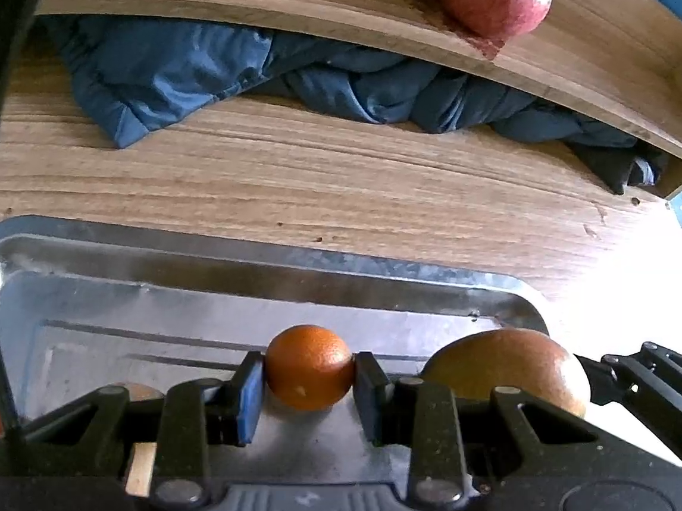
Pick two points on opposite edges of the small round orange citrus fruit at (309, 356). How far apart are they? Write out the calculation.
Real size ≈ 2.9 cm
Edge pixels: (309, 325), (309, 411)
Size in the image = 411 - 325 = 86 px
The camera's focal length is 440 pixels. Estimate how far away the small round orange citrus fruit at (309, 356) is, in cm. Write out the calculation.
Depth = focal length * real size / size in the image = 440 * 2.9 / 86 = 14.8 cm
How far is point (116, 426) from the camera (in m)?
0.074
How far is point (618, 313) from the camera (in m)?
0.251
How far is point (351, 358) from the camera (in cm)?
14.4
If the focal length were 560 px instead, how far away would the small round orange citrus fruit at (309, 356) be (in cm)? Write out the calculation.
Depth = focal length * real size / size in the image = 560 * 2.9 / 86 = 18.9 cm
